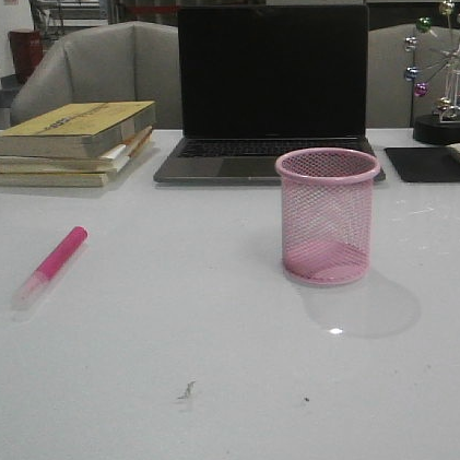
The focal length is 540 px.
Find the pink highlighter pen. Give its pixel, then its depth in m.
(56, 262), 0.481 m
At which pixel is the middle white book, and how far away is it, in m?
(114, 160), 0.705 m
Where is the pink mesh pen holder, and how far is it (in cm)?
(327, 192), 42.7 cm
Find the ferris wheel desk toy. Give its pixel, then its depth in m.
(448, 126), 0.868 m
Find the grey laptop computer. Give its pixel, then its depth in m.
(261, 84), 0.869 m
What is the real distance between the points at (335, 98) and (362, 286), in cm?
48.5
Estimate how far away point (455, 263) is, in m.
0.502
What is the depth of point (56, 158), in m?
0.692
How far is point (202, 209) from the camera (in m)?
0.631
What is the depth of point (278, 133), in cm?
88.1
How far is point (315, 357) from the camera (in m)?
0.378
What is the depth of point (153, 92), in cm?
123.3
